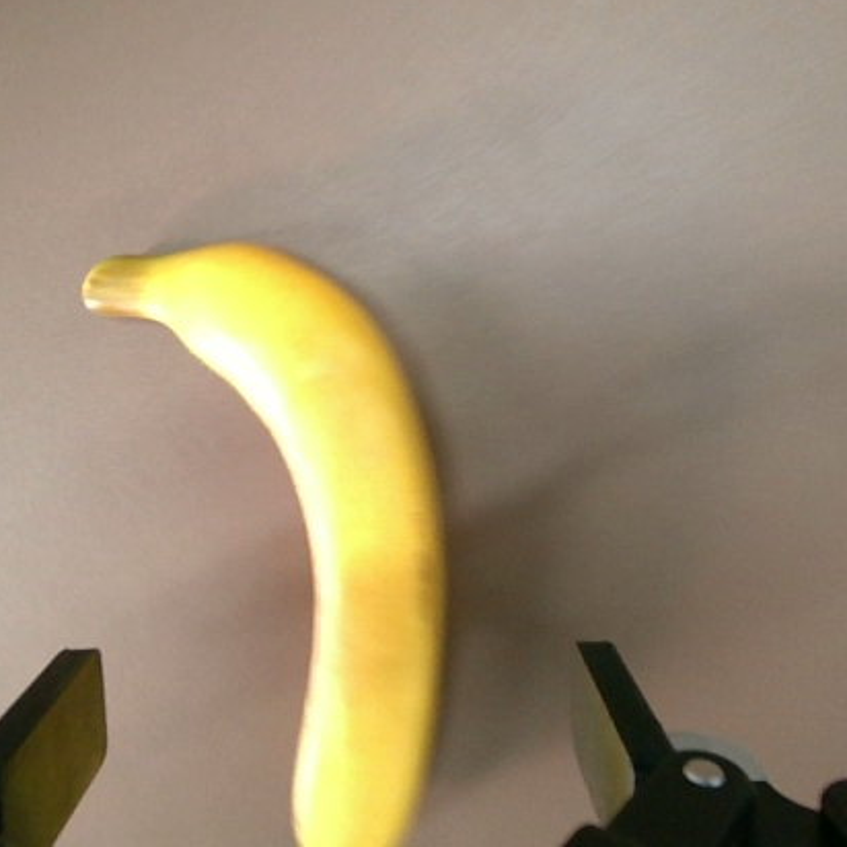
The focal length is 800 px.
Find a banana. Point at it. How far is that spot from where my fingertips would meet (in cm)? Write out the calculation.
Where the fingertips would meet: pixel (342, 663), depth ≈ 16.4 cm
Banana: pixel (301, 352), depth ≈ 20.4 cm
Ahead = object depth - fingertip depth = 20.4 - 16.4 = 4.0 cm
Right of the fingertips ≈ -1.3 cm
Down from the fingertips ≈ -6.5 cm
Distance = √(ahead² + right² + down²) = √(4.0² + (-1.3)² + (-6.5)²) = 7.7 cm
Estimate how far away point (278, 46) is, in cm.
22.7
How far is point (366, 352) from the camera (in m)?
0.207
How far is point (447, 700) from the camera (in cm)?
24.0
